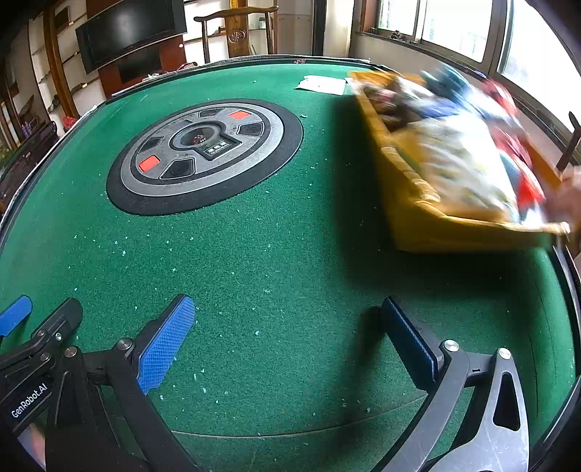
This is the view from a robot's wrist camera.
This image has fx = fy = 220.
i need the depth for the spot at (127, 134)
In m, please. Answer in a sentence. The spot at (127, 134) is at a depth of 0.246 m.
Is the spot at (363, 289) nearer the camera than the spot at (155, 360), or is it the reverse? Answer in a sentence. Between the spot at (363, 289) and the spot at (155, 360), the lens is nearest to the spot at (155, 360).
For this image, is the spot at (326, 318) less than 0.25 m away from the camera? yes
What depth would a depth sensor at the camera report for the spot at (185, 188)? In m, please. Answer in a sentence. Looking through the camera, the spot at (185, 188) is about 0.169 m away.
From where this photo was taken, how far away is the spot at (366, 226)? In m, please. Answer in a sentence. By my estimate, the spot at (366, 226) is 0.148 m from the camera.
Depth to the spot at (269, 138), please. In m, please. Answer in a sentence. The distance from the camera to the spot at (269, 138) comes out to 0.209 m.
